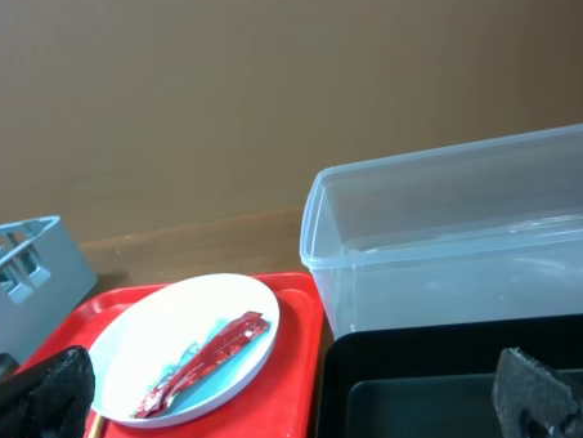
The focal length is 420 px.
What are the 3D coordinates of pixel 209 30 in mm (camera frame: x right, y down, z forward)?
(-108, -247, 542)

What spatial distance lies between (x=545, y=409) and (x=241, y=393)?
0.959ft

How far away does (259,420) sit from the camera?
0.309 m

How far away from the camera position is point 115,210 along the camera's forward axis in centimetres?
68.6

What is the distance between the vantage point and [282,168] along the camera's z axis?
62.1cm

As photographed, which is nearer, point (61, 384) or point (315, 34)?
point (61, 384)

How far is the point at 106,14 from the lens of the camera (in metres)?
0.546

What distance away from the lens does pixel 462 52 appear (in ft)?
1.715

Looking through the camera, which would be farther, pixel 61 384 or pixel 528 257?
pixel 528 257

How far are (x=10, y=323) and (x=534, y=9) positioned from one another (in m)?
0.690

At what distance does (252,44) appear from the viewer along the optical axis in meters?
0.545

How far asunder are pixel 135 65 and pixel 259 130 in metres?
0.191

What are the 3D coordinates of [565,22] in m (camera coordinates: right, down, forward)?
(0.331, -0.237, 0.494)

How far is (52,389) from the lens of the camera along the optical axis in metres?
0.079

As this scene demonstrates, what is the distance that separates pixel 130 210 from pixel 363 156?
38.3cm

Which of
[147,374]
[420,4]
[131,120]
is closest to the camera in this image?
[147,374]

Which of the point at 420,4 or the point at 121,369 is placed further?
the point at 420,4

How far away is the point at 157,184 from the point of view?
65.5cm

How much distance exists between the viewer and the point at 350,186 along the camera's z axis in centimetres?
44.0

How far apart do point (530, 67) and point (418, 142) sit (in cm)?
16.3

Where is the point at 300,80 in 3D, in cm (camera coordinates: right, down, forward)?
(1.2, -18.6, 56.0)

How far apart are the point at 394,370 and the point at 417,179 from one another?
0.663 feet

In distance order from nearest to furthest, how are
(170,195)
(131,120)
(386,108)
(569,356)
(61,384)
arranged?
(61,384), (569,356), (386,108), (131,120), (170,195)
